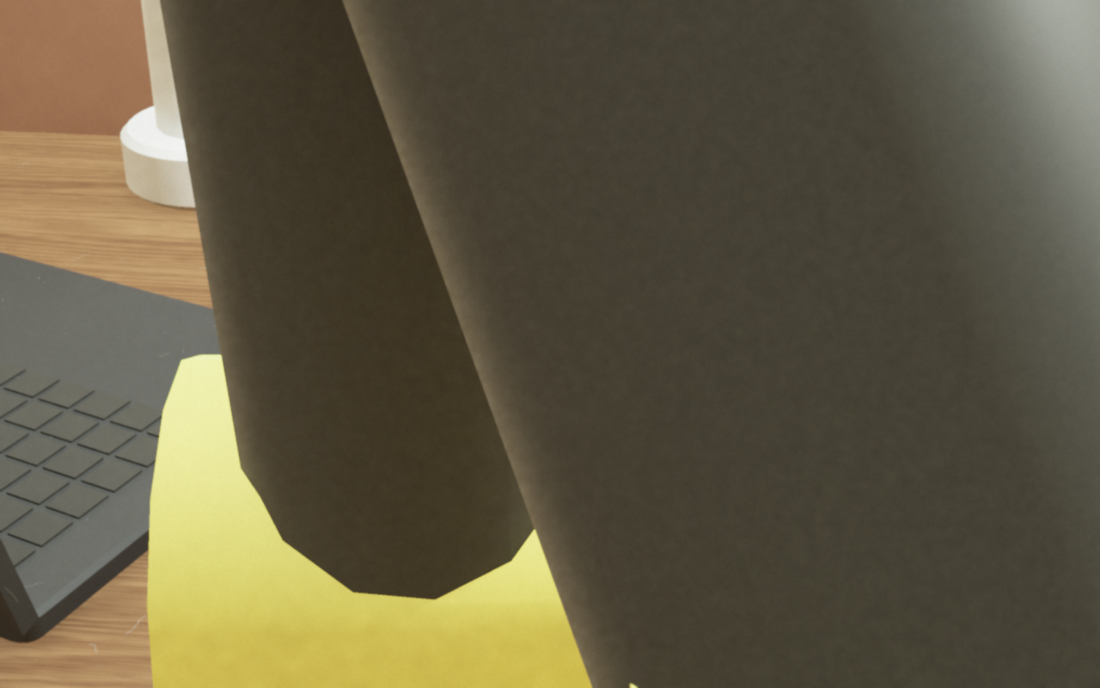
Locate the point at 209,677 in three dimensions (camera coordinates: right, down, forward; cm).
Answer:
(-7.2, 7.0, 30.8)

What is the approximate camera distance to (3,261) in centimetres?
71.8

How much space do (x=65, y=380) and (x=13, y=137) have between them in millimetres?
339

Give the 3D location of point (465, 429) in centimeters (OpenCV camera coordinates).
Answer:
(-1.6, 1.6, 27.6)

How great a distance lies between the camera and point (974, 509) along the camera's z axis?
11.9 cm

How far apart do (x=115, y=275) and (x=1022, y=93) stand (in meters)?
0.662

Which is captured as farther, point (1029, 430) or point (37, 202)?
point (37, 202)

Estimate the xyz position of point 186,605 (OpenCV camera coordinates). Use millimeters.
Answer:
(-76, 54, 303)

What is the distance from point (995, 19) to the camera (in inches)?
4.87

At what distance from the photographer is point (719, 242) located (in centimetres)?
12.3

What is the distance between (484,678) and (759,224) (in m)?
0.208

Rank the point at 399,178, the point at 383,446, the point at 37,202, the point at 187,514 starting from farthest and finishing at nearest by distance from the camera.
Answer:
the point at 37,202, the point at 187,514, the point at 383,446, the point at 399,178

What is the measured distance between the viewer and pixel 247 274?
0.257m

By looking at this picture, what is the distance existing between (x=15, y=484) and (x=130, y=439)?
1.87 inches

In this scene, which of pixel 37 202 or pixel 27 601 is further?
pixel 37 202

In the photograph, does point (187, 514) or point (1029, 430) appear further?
point (187, 514)

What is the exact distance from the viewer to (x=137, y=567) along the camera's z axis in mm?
526

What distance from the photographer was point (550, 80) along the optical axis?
0.129m

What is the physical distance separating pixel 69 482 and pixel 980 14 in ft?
1.597

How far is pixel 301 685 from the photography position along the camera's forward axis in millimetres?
309

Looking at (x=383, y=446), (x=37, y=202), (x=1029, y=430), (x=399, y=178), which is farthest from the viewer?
(x=37, y=202)

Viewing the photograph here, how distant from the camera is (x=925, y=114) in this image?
0.122m
